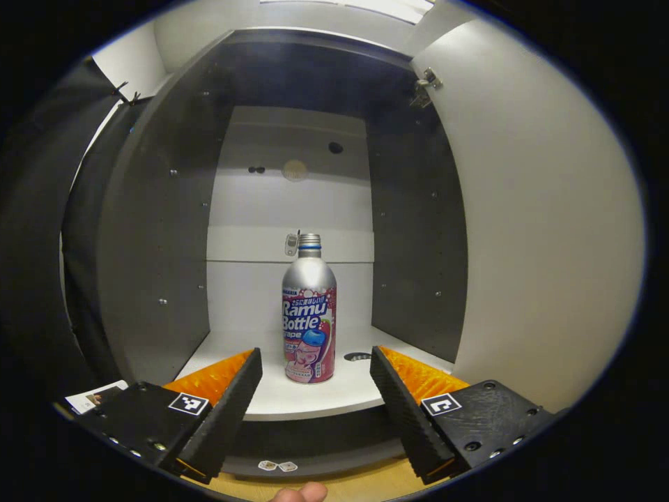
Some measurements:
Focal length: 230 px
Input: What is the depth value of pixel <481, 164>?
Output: 19.3 cm
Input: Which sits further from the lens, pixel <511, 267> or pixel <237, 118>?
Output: pixel <237, 118>
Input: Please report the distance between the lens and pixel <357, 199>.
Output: 48.4 cm
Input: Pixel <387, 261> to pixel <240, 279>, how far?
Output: 28.6 cm
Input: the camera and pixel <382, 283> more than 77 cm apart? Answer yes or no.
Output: no
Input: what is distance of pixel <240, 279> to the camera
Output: 39.7 cm
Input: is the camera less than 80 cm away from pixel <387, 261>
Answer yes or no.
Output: yes
